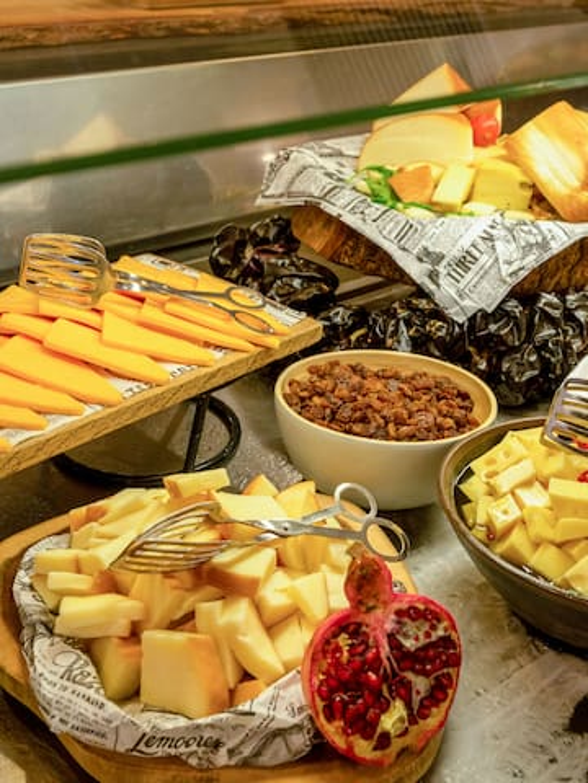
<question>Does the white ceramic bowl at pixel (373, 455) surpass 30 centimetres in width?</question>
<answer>no</answer>
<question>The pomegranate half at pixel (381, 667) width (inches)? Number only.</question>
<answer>3.4</answer>
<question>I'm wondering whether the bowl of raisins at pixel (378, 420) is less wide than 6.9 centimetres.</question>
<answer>no</answer>
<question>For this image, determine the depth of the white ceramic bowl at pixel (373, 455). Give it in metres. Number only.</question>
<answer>1.055</answer>
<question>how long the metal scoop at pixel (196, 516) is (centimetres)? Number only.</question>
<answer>16.5</answer>
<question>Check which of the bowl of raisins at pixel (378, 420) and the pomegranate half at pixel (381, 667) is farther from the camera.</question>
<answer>bowl of raisins</answer>
